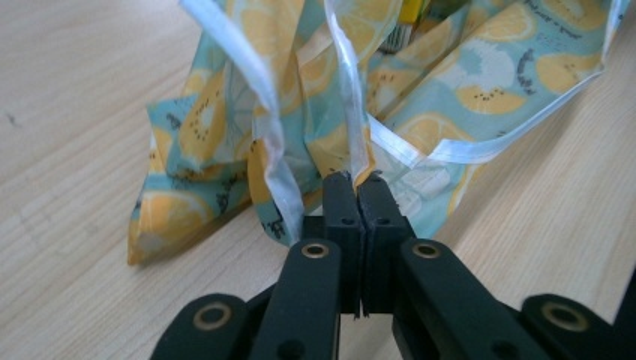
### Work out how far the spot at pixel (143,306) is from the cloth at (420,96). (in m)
I'd say 0.155 m.

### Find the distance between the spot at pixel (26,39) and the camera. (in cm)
Estimated at 23.2 cm.

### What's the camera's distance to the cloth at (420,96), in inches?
6.0 in, roughly.

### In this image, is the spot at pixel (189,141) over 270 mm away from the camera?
No.

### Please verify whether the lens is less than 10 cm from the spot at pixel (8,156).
No.

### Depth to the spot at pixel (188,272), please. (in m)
Its depth is about 0.145 m.

